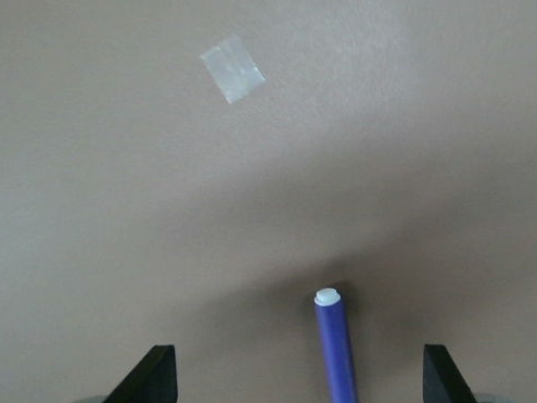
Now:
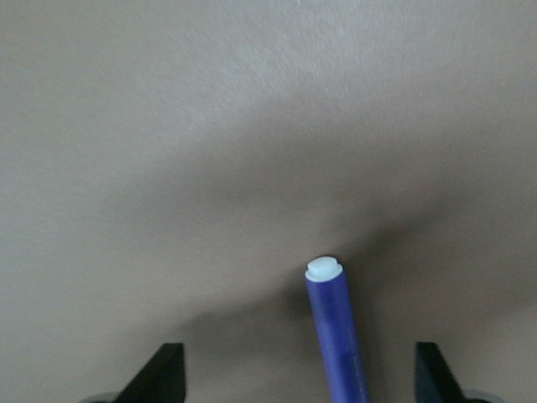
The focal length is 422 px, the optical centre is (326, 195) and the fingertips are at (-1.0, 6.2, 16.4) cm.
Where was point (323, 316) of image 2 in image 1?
[325, 329]
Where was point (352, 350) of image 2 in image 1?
[345, 354]
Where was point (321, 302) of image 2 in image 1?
[324, 320]
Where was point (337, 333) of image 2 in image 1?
[335, 342]
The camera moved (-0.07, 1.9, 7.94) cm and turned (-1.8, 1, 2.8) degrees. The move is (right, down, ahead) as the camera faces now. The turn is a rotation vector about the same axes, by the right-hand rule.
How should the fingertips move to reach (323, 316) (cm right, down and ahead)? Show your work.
Match in image 1: (325, 329)
Lens distortion: small
Without the rotation = (325, 329) rotated by (1.8, -1, -2.8) degrees = (324, 315)
Shift in x = 324 - 323 = 1 px, too small to triangulate
Estimated depth ≈ 16.5 cm
Right of the camera = (x - centre x) * depth / focal length = (323 - 326) * 16.5 / 422 = -0.1 cm
Down from the camera = (y - centre y) * depth / focal length = (316 - 195) * 16.5 / 422 = 4.7 cm
From the fingertips = (right, down, depth) - fingertips = (-0.1, 4.7, 16.5) - (-1.0, 6.2, 16.4) = (0.9, -1.5, 0.1) cm
Between the fingers? maybe
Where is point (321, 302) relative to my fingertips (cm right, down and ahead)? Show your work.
Match in image 1: (324, 320)
Lens distortion: small
Without the rotation = (324, 320) rotated by (1.8, -1, -2.8) degrees = (322, 306)
Shift in y = 306 - 302 = 4 px, too small to triangulate
Estimated depth ≈ 16.3 cm
Right of the camera = (x - centre x) * depth / focal length = (321 - 326) * 16.3 / 422 = -0.2 cm
Down from the camera = (y - centre y) * depth / focal length = (302 - 195) * 16.3 / 422 = 4.1 cm
From the fingertips = (right, down, depth) - fingertips = (-0.2, 4.1, 16.3) - (-1.0, 6.2, 16.4) = (0.8, -2.1, -0.1) cm
Between the fingers? no
